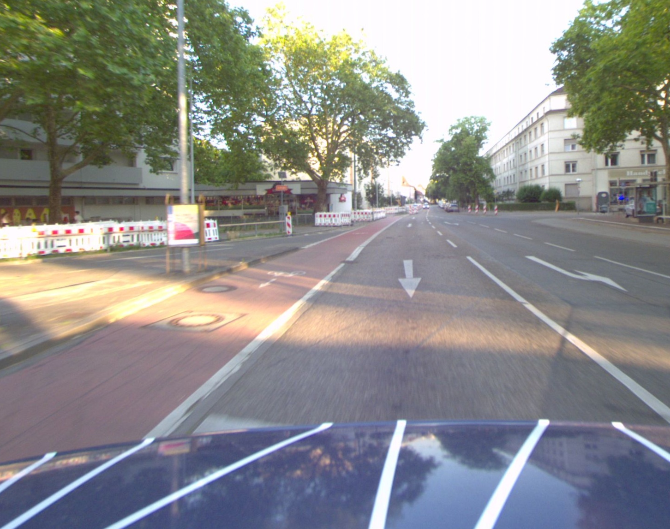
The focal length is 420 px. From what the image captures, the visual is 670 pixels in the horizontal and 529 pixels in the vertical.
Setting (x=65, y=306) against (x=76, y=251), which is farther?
(x=76, y=251)

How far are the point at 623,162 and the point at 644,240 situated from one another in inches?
1224

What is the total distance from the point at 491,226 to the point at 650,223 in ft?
31.4

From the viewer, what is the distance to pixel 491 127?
6986 centimetres

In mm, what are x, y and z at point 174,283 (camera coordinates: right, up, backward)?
(-3195, -326, -9539)

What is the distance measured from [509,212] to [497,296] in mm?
40468

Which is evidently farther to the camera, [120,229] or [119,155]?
[119,155]

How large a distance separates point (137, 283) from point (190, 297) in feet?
6.44

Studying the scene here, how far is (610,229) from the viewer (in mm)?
22116

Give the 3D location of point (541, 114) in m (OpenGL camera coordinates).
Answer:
(30.89, 22.04, -56.02)

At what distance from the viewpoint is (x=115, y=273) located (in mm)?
12009

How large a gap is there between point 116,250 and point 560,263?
55.3 feet

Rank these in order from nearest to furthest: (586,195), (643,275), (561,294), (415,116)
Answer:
(561,294) → (643,275) → (415,116) → (586,195)

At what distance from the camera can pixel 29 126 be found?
107ft

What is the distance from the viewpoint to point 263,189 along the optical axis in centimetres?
4277

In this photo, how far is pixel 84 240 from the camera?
2153cm

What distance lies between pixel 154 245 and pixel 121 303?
12966 millimetres

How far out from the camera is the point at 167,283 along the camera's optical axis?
951 centimetres

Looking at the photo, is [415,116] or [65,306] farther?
[415,116]

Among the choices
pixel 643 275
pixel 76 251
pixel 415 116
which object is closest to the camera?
pixel 643 275

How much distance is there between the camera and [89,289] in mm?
9406

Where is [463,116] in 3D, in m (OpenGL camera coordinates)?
(23.72, 26.65, -70.90)

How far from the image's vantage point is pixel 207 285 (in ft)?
30.7
